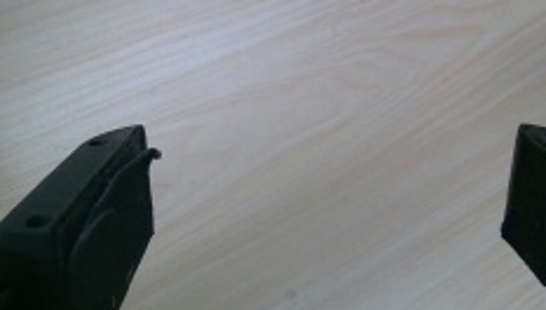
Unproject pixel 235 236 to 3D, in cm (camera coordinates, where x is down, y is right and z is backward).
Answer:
(4.5, -2.1, -28.9)

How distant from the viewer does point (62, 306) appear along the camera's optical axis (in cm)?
6.9

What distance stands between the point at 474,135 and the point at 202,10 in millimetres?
194

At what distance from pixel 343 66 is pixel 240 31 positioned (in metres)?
0.068

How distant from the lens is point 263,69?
11.81 inches

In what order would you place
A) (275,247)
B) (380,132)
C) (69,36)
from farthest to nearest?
(380,132) → (275,247) → (69,36)

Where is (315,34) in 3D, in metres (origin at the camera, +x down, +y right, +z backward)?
(-0.075, 0.026, -0.311)

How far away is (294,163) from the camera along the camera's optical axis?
30.1 cm

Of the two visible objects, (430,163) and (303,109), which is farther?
(430,163)

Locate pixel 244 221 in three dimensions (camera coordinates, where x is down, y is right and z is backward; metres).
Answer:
(0.037, -0.016, -0.291)

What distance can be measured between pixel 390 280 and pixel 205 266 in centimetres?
11.4

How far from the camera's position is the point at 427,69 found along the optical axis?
0.331m

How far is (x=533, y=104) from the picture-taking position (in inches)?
13.86

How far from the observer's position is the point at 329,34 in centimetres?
31.3

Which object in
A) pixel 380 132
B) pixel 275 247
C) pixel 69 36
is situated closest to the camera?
pixel 69 36

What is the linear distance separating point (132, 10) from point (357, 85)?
0.141 meters

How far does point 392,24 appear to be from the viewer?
326mm

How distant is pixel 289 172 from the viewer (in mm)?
300

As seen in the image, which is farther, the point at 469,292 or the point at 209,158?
the point at 469,292

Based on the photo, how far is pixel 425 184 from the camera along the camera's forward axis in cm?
32.4

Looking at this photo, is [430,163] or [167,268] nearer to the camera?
[167,268]

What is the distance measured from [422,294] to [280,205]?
0.108 metres

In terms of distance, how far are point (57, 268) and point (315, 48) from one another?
0.262 m
